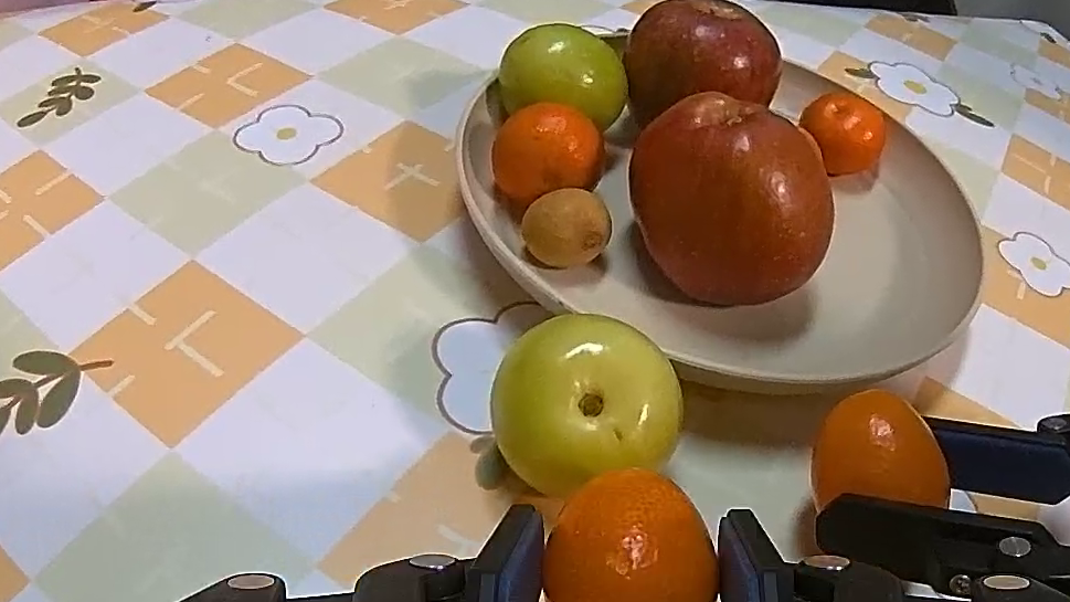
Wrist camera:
Prompt: If fog creeps into the image from the bottom edge, which of the green apple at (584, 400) or the small brown fruit at (565, 230) is swallowed first?
Response: the green apple

Prompt: Comparing closeness to the camera, which of these claims is a mistake: the tangerine at (627, 553) is nearer or the small brown fruit at (565, 230) is nearer?
Response: the small brown fruit is nearer

Prompt: Scanning the photo from its left edge to its right, does the centre come after or before the plate at (891, 295)?
Response: before

Prompt: Which side edge of the image is the plate at (891, 295) close to, right or left?
Response: right

